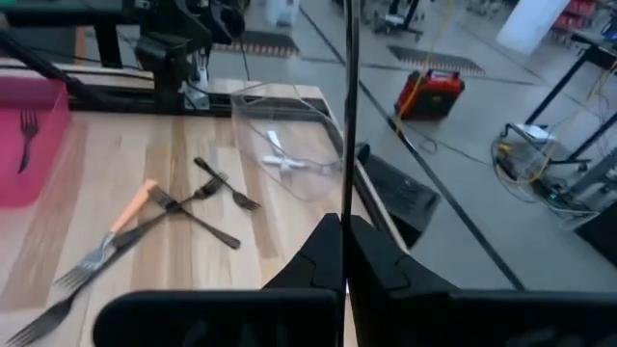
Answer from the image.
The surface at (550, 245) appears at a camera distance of two hundred ten centimetres.
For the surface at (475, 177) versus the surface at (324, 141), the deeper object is the surface at (475, 177).
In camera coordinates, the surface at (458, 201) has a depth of two hundred seventeen centimetres.
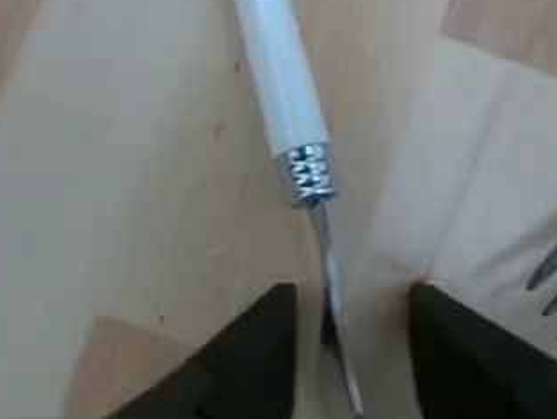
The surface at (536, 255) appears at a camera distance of eleven centimetres.
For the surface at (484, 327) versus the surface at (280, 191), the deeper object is the surface at (280, 191).
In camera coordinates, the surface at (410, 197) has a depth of eleven centimetres.
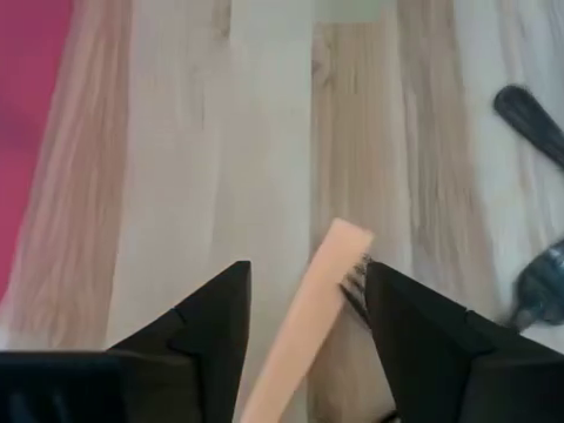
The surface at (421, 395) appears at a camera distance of eight centimetres.
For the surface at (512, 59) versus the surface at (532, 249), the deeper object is the surface at (512, 59).
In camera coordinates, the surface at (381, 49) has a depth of nineteen centimetres.
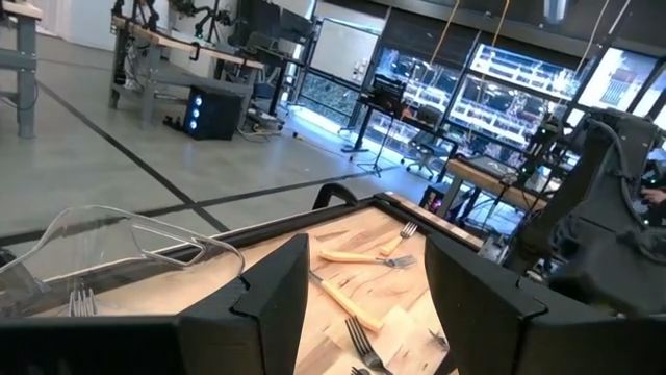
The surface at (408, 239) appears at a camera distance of seventy-seven centimetres.
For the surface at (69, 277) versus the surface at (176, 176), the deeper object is the surface at (176, 176).
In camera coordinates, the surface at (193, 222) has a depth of two hundred one centimetres.
